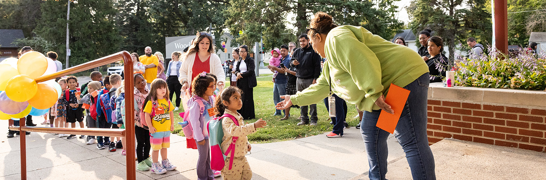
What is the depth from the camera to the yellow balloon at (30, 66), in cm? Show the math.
Edge pixels: (17, 64), (47, 64)
Actual size across the view ≈ 28.8 cm
Size in pixels = 47 - 17 = 30 px
Focal length ≈ 370 px
Distance from the camera = focal length × actual size / size in pixels = 370 × 28.8 / 30 = 355.2 cm
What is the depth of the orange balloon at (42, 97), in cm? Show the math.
Edge pixels: (51, 85), (37, 109)
Actual size across the view ≈ 25.6 cm
Size in pixels = √((51 - 37)² + (109 - 85)²) = 28 px
Distance from the camera = focal length × actual size / size in pixels = 370 × 25.6 / 28 = 338.3 cm
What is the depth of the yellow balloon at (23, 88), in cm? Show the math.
Edge pixels: (5, 88), (37, 88)
Actual size across the view ≈ 28.2 cm
Size in pixels = 37 - 5 = 32 px
Distance from the camera = focal length × actual size / size in pixels = 370 × 28.2 / 32 = 326.1 cm
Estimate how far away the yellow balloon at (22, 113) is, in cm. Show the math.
Edge pixels: (11, 118), (32, 107)
Actual size across the view ≈ 22.1 cm
Size in pixels = √((32 - 11)² + (118 - 107)²) = 24 px
Distance from the camera = focal length × actual size / size in pixels = 370 × 22.1 / 24 = 340.7 cm
